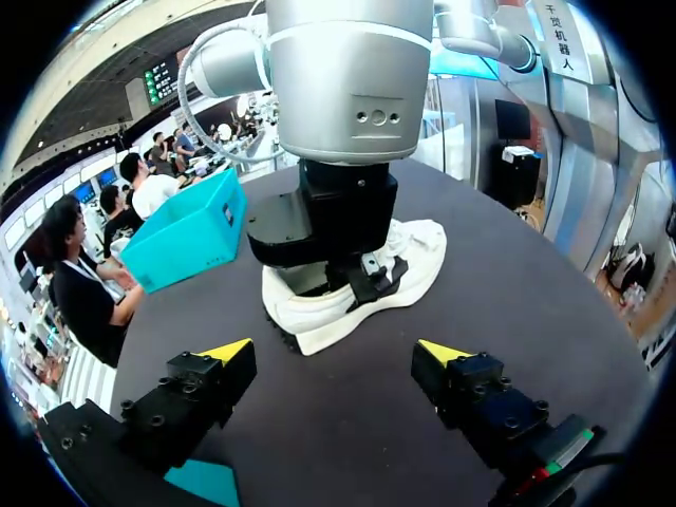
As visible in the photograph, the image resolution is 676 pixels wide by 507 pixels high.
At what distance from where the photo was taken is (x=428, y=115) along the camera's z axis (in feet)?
6.186

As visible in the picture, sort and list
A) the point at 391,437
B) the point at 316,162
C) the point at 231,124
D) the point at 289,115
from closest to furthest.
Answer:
the point at 289,115 < the point at 316,162 < the point at 391,437 < the point at 231,124

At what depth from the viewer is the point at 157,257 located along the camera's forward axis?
0.397m

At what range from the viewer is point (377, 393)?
212 mm

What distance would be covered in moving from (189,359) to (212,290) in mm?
385

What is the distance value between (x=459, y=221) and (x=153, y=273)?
28.27 inches

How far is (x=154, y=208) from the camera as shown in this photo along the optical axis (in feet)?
3.621

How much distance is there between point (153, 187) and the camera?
105.0 cm

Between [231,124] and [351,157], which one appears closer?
[351,157]

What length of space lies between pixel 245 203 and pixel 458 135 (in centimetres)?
202.3

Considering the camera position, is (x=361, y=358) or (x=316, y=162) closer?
(x=316, y=162)

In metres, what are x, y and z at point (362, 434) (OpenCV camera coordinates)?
(0.028, 0.182, 0.178)

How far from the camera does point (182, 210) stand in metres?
0.681

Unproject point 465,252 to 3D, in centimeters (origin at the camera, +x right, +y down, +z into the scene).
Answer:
(22.7, -1.0, 34.6)

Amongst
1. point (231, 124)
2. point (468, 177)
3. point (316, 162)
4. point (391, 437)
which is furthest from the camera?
point (231, 124)

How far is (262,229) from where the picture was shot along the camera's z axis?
0.163 meters

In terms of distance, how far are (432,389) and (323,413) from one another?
0.180 metres

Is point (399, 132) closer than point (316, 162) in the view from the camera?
Yes

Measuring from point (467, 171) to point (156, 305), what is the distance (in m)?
2.252

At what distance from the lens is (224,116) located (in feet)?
15.583

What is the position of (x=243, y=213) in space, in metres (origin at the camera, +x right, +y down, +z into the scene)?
(-0.288, -0.139, 0.645)

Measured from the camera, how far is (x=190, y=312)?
0.365m

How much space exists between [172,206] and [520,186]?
2.490 meters
